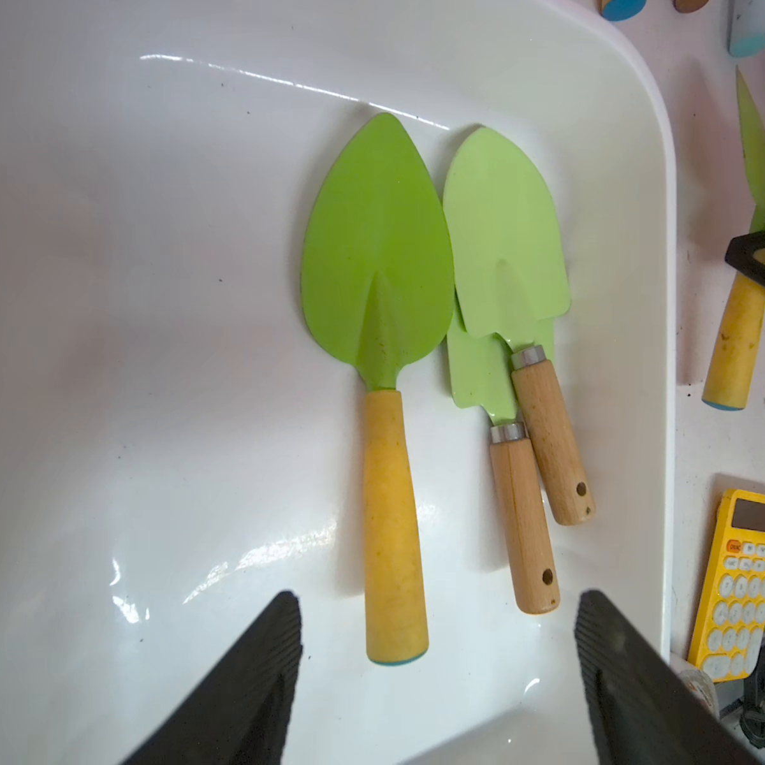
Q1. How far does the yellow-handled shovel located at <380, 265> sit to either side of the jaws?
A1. 0.025 metres to the left.

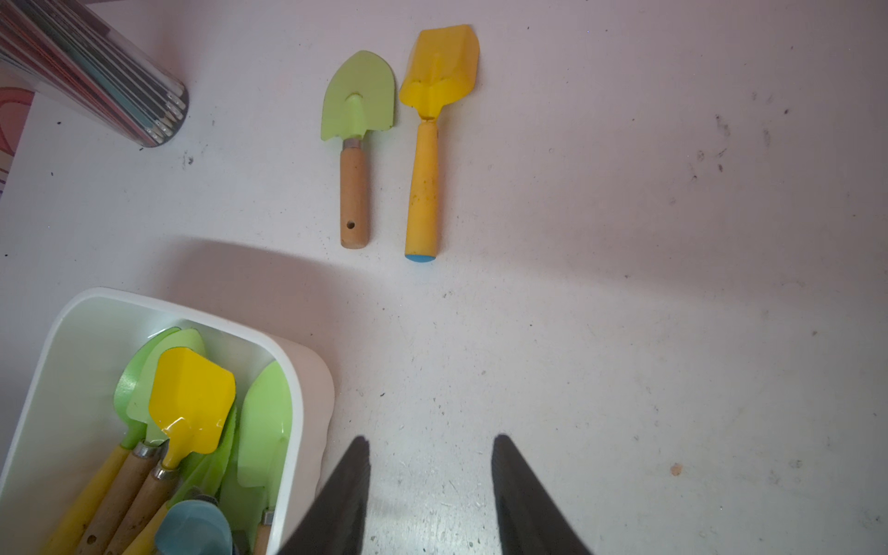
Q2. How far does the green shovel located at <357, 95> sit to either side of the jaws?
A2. 0.067 metres to the left.

